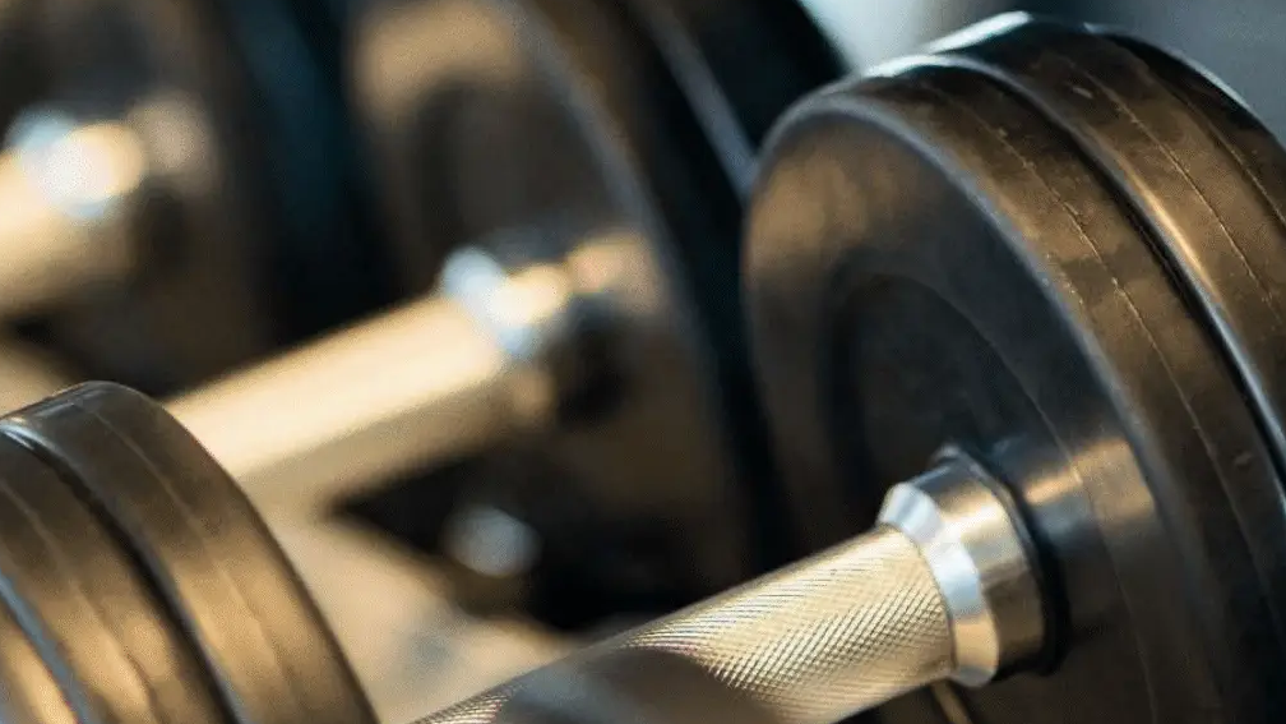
How long is the dumbbell end cap near (x=975, y=565) please? Use millimetres. -> Around 44 millimetres long.
I want to know how far the rubber coated plate near (x=591, y=187) is from the camera. Use millimetres. -> Depth: 823 millimetres.
